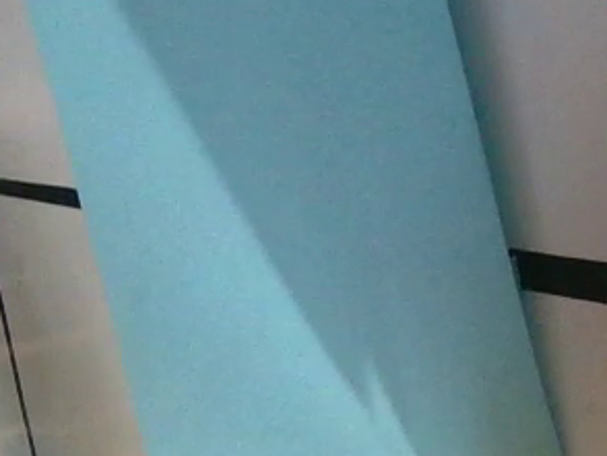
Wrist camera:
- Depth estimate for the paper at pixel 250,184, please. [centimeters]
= 11.3
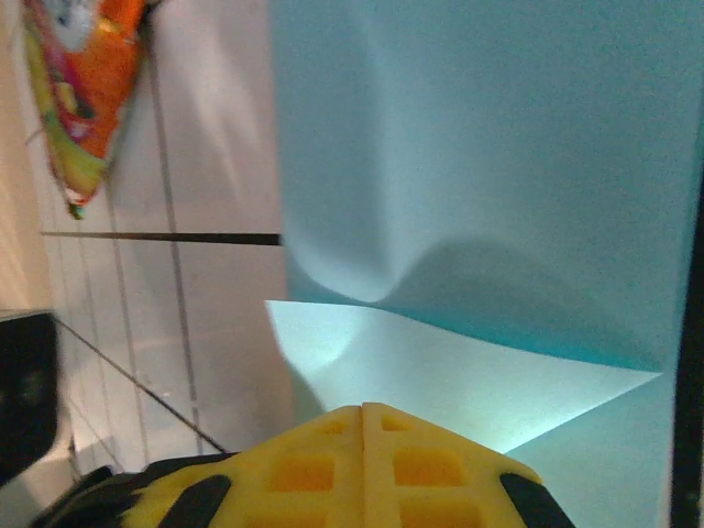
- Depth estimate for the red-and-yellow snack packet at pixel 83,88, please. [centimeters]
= 19.9
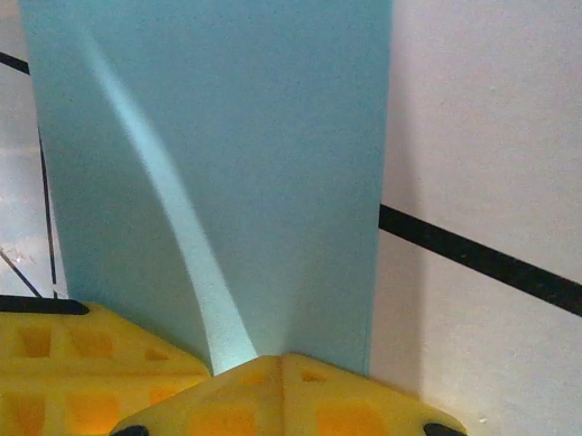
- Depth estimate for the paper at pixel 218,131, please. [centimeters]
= 8.4
